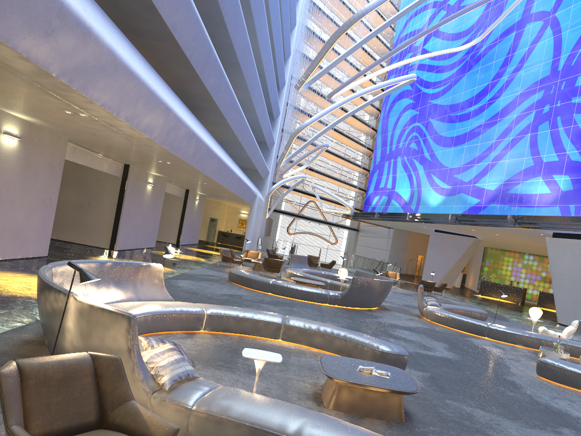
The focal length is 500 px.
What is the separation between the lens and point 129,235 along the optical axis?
2102 cm

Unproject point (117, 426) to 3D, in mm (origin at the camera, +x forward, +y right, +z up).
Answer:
(3482, -1196, -1321)

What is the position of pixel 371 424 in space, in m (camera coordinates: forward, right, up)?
(5.46, 0.88, -2.06)

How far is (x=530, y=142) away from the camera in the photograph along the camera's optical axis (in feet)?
87.0

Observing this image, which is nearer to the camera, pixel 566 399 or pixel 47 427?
pixel 47 427

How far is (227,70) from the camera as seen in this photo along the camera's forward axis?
24.5 meters

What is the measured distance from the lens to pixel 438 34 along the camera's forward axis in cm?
3777

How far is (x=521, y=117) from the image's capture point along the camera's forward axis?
27.5 m

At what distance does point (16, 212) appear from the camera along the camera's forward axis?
12.4m

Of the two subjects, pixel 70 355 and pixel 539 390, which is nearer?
pixel 70 355

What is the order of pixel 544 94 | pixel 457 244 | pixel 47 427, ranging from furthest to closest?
pixel 457 244 → pixel 544 94 → pixel 47 427

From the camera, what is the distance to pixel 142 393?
4.20 meters

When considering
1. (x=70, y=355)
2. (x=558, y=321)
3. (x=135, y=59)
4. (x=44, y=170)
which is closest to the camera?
(x=70, y=355)

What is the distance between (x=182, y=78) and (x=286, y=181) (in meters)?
19.5

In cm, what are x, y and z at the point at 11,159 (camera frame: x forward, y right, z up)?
(1181, -656, 178)

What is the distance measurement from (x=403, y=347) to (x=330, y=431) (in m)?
6.80

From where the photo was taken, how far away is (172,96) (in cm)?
1258

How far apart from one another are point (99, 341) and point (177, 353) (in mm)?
683

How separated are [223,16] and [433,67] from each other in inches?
991

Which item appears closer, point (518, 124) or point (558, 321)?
point (558, 321)

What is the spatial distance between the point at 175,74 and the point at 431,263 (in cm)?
2514

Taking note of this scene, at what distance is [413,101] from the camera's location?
39709mm

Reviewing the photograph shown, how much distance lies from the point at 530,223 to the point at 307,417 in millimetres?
23519
